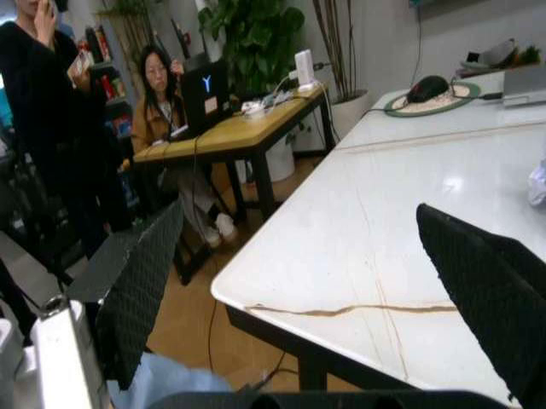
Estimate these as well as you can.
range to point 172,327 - 5 feet
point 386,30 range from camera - 7 feet
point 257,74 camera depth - 8 feet
